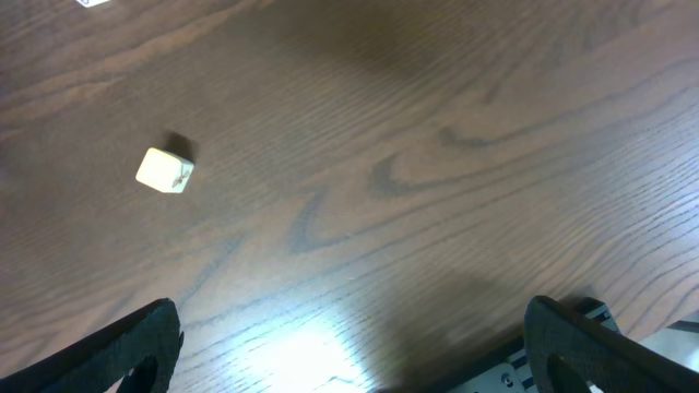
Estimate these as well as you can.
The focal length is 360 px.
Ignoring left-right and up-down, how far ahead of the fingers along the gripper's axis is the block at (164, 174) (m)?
Around 0.20m forward.

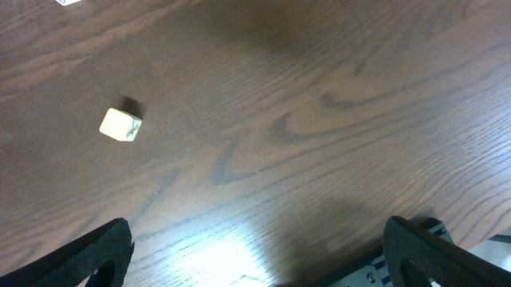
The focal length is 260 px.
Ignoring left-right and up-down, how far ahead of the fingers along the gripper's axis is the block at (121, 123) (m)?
Around 0.21m forward.

